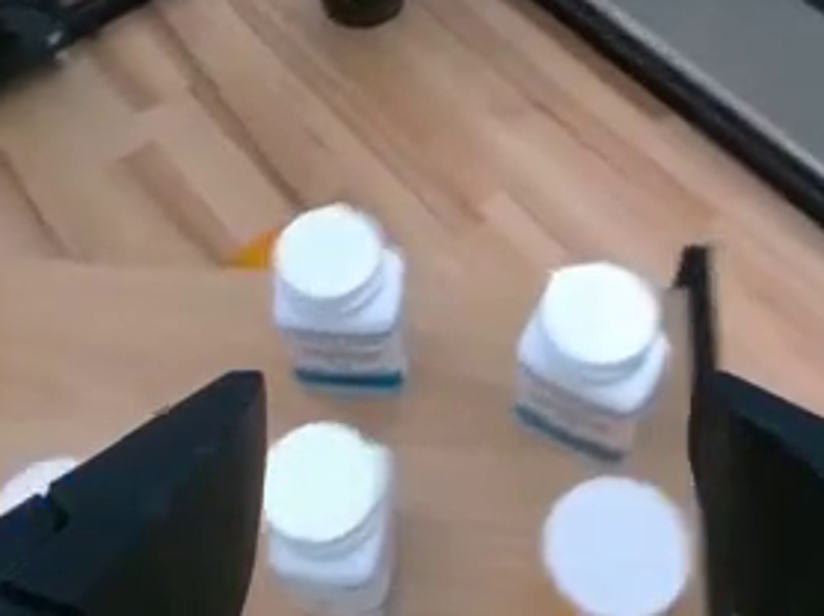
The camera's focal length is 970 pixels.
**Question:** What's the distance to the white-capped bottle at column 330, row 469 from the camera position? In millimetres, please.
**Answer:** About 301 mm from the camera.

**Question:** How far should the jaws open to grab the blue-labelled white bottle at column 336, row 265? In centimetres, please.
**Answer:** I'd put it at 4.7 cm.

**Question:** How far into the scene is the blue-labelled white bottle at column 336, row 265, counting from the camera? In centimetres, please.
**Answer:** Somewhere near 34.6 cm.

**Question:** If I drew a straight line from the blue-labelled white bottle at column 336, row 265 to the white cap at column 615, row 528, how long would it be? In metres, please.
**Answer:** Approximately 0.129 m.

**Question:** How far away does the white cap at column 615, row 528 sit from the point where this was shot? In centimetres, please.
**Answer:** I'd estimate 30.1 cm.

